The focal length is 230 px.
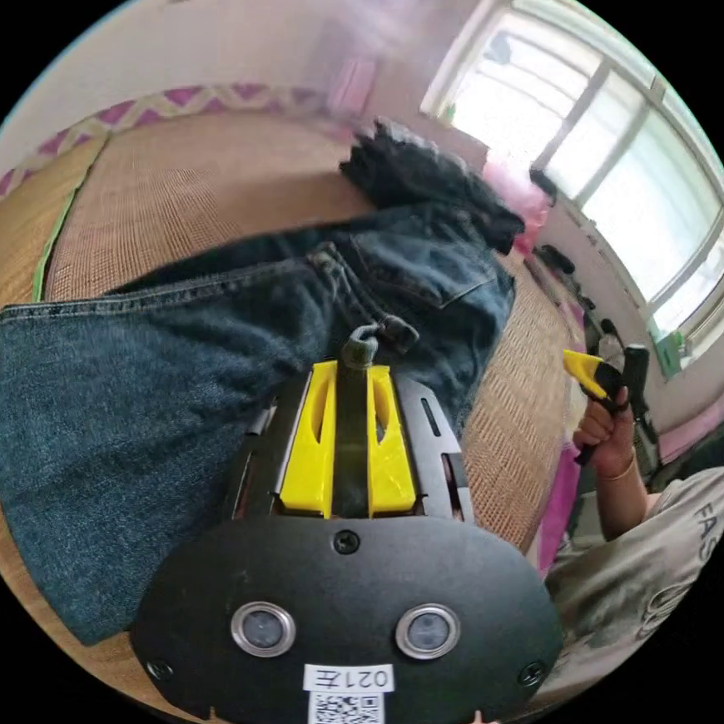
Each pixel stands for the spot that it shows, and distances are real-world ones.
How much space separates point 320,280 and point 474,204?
0.524m

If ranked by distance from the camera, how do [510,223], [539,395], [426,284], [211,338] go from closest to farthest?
[211,338]
[426,284]
[539,395]
[510,223]

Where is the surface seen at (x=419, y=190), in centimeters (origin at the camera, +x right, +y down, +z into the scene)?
(13.4, -39.1, 44.7)

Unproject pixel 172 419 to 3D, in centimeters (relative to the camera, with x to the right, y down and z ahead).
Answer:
(-15.2, 4.6, 14.8)

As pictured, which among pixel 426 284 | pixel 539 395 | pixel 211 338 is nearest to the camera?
pixel 211 338

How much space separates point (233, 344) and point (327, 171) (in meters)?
0.656

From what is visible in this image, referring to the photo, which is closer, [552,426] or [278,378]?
[278,378]

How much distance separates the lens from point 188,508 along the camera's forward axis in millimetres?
121

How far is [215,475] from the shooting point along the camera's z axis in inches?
5.70

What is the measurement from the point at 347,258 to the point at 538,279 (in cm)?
95.5

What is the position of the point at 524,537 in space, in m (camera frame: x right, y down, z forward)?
(0.247, 0.261, 0.241)

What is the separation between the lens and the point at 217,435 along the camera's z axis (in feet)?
0.528

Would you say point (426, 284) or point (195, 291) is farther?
point (426, 284)

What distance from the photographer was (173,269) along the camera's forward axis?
0.206 m

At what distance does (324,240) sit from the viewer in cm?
30.1

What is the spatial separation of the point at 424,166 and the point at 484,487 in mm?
628

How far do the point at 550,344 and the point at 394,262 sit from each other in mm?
557

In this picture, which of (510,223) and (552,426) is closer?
(552,426)

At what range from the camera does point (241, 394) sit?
184mm

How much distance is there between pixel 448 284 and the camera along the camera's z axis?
12.24 inches

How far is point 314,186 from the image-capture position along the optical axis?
46.6 cm

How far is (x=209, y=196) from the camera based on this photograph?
1.085ft

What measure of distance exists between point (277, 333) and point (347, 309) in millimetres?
85
